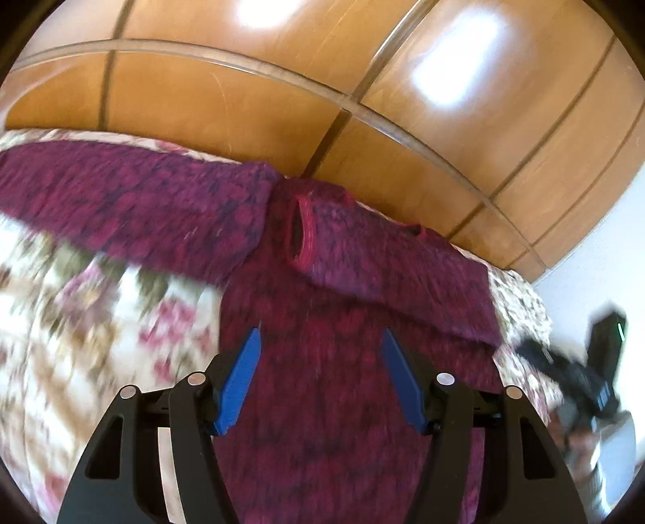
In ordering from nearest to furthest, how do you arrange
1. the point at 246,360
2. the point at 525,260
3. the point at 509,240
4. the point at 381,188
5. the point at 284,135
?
the point at 246,360 → the point at 284,135 → the point at 381,188 → the point at 509,240 → the point at 525,260

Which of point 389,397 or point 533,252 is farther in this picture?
point 533,252

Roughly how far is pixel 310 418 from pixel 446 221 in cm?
56.2

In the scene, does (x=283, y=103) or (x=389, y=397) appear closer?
(x=389, y=397)

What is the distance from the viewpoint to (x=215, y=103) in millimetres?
296

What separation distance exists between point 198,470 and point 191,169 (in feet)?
0.853

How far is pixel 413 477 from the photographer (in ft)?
0.493

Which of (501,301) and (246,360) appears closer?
(246,360)

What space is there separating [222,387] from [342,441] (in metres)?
0.127

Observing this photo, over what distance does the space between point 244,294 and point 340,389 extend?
0.107 metres

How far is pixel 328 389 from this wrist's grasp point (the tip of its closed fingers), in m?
0.071

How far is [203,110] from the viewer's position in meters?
0.301

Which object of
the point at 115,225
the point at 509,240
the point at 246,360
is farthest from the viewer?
the point at 509,240

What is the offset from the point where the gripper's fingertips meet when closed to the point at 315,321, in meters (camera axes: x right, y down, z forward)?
(-0.004, 0.006, 0.075)

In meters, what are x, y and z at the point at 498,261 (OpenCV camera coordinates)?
(0.630, -0.040, 0.720)

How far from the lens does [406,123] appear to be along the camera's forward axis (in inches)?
14.01

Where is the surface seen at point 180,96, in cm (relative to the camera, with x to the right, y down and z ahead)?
(-21.9, -27.5, 27.1)

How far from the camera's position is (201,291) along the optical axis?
0.650ft

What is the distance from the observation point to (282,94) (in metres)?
0.304

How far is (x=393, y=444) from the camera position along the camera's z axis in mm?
164

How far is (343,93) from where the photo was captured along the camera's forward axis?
1.020ft

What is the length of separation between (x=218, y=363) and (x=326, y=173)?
16.21 inches

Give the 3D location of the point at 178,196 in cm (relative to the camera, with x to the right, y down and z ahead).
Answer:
(-13.1, -7.0, 19.6)

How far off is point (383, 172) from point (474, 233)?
35.6 cm

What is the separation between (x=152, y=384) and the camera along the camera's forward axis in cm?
13.7

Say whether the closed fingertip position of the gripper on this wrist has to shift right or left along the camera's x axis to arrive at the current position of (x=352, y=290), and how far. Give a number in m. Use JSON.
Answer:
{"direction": "right", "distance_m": 0.029}

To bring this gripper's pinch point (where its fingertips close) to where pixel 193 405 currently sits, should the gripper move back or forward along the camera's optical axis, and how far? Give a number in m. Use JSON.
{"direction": "back", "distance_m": 0.071}
